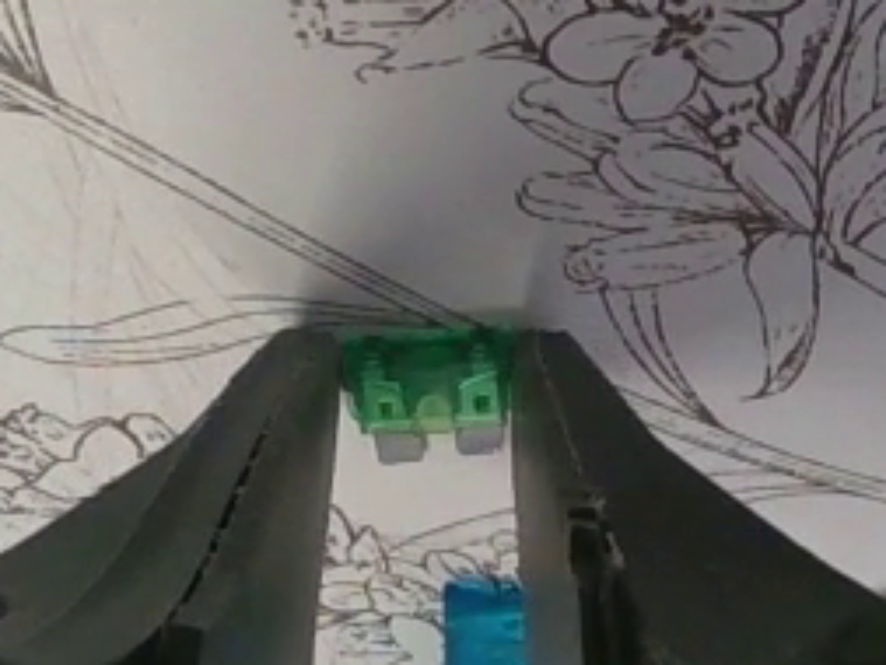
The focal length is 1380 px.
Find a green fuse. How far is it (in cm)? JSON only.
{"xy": [421, 383], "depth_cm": 14.7}
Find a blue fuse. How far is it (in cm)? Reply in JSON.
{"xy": [485, 621], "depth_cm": 17.2}
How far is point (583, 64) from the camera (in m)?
0.132
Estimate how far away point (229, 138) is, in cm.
13.6
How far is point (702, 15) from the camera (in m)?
0.129
